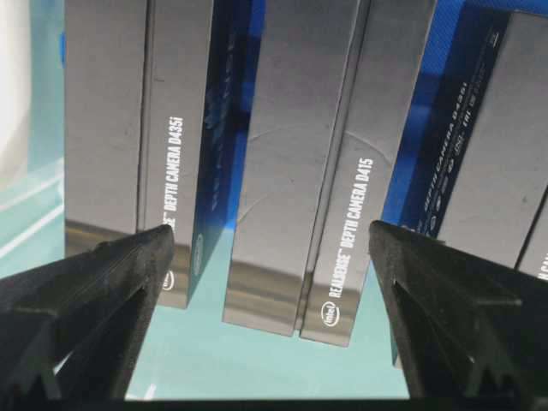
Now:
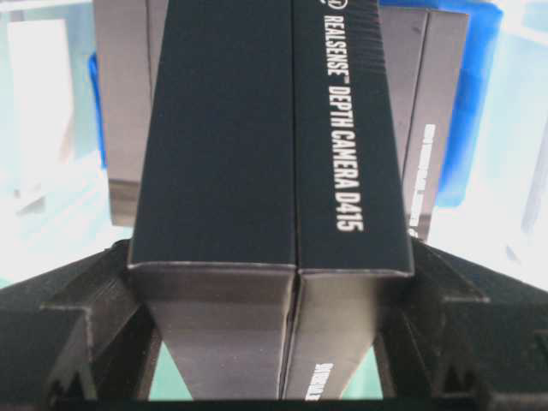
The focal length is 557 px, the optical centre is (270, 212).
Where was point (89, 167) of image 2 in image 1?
[49, 180]
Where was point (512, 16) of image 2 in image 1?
out of view
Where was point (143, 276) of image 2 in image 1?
on the gripper
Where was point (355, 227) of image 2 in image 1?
moved
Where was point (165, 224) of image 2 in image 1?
moved
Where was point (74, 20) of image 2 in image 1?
out of view
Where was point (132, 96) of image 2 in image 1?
[111, 104]
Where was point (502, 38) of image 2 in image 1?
out of view
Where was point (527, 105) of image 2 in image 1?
out of view
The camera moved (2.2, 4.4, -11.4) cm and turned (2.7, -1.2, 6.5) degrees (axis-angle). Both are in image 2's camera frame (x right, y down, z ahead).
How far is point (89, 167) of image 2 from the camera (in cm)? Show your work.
In image 1: (49, 180)
Lens distortion: small
With the camera's turn undone = (49, 180) rotated by (-2.7, 1.2, -6.5) degrees = (62, 231)
Parallax in y = 231 - 167 = 64 px
Pixels from centre = 231 - 212 = 19 px
Depth = (focal length × move down - pixels from centre × move ahead) / parallax = (557 × 4.4 - 19 × (-11.4)) / 64 = (2450.8 - (-216.6)) / 64 = 2667.4 / 64 = 41.7 cm
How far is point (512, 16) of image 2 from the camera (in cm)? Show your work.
In image 1: out of view, so can't triangulate
Depth by eye ≈ 38.7 cm
